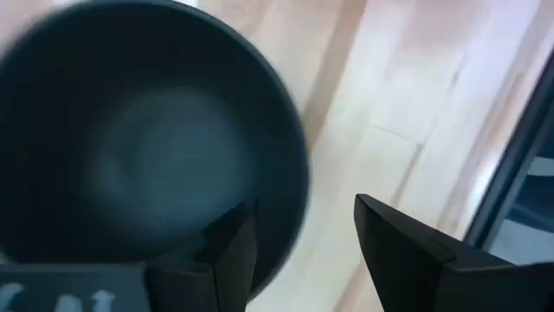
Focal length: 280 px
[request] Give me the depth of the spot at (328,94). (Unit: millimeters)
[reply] It's roughly 189 mm from the lens.
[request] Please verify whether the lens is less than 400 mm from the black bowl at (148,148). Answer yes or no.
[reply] Yes
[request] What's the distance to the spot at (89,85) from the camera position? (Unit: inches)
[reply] Around 5.9 in.
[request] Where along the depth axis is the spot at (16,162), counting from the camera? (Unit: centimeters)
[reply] Depth: 13.7 cm.
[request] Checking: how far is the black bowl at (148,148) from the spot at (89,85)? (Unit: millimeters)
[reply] About 50 mm, straight-line.
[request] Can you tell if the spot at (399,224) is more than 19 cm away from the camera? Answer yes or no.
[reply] No
